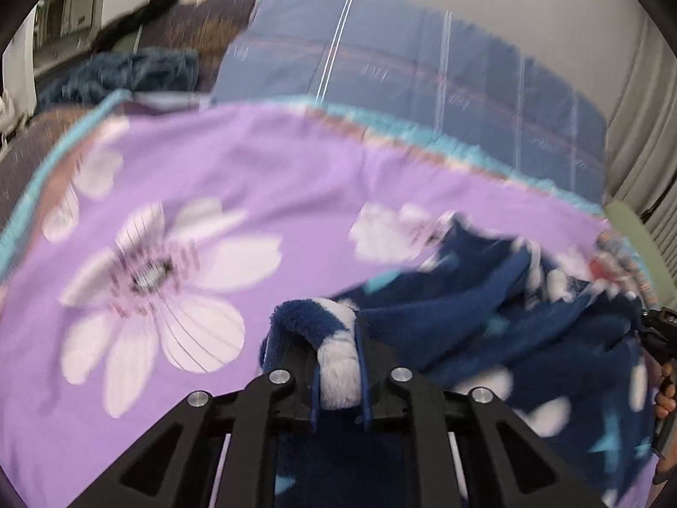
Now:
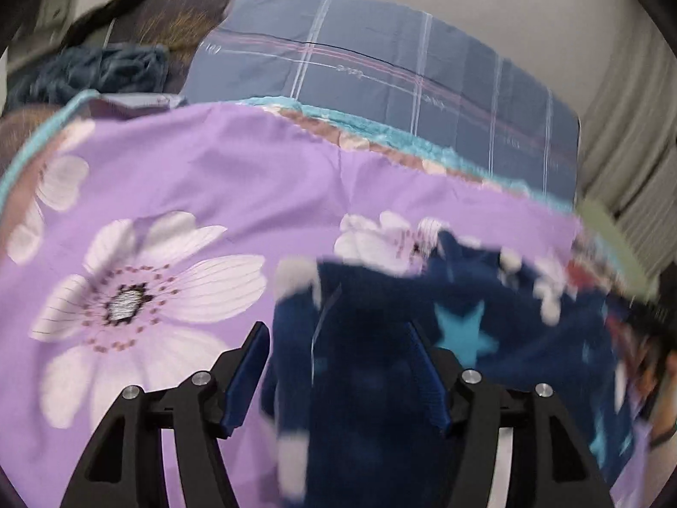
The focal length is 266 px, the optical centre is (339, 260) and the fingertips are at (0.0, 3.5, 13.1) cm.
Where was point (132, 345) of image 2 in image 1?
[154, 310]
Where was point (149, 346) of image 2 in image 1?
[170, 311]
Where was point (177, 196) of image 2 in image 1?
[205, 185]
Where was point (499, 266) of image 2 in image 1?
[509, 254]
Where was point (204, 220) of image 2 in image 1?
[229, 206]
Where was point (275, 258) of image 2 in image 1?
[292, 240]
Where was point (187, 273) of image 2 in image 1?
[210, 250]
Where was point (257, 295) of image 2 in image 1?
[272, 269]
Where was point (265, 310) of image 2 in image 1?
[278, 283]
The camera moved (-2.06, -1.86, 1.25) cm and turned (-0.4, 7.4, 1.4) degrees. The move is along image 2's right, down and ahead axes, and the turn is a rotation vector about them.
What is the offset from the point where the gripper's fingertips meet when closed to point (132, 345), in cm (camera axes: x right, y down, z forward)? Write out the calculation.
Same point in image 1: (154, 310)
Lens distortion: too large to triangulate
Estimated depth ≈ 14.4 cm
Right of the camera ≈ -15.2 cm
Down from the camera ≈ 6.3 cm
Offset = (right, down, depth) - fingertips = (-15.2, 6.3, 14.4) - (0.0, 3.5, 13.1) = (-15.2, 2.8, 1.3) cm
Is that point where the fingertips would close? no
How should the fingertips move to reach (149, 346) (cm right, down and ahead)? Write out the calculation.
Same point in image 1: (170, 311)
Lens distortion: too large to triangulate
Estimated depth ≈ 14.7 cm
Right of the camera ≈ -13.6 cm
Down from the camera ≈ 6.2 cm
Offset = (right, down, depth) - fingertips = (-13.6, 6.2, 14.7) - (0.0, 3.5, 13.1) = (-13.6, 2.7, 1.6) cm
Is that point where the fingertips would close? no
